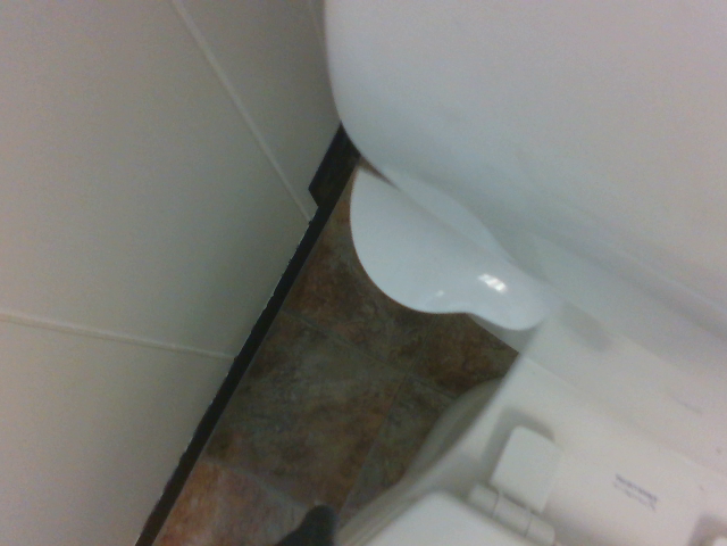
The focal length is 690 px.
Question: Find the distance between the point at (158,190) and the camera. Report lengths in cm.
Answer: The range from the camera to the point at (158,190) is 42.4cm.

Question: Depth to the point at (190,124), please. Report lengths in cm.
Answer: As far as I can tell, the point at (190,124) is 42.3cm from the camera.

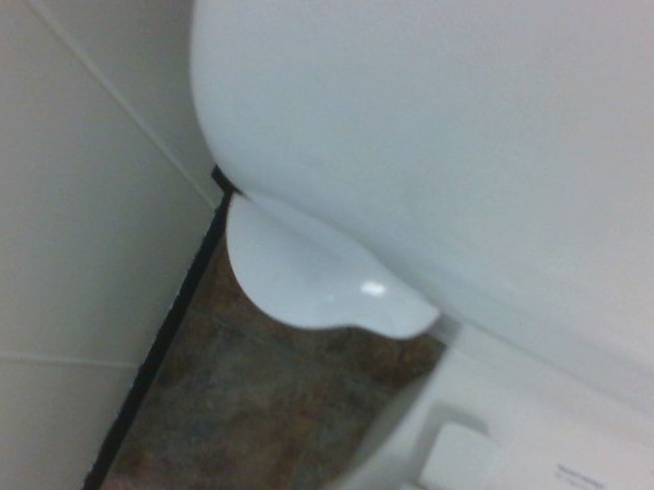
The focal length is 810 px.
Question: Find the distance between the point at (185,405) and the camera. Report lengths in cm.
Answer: The range from the camera to the point at (185,405) is 86.3cm.

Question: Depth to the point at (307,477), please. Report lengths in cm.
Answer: As far as I can tell, the point at (307,477) is 84.8cm from the camera.

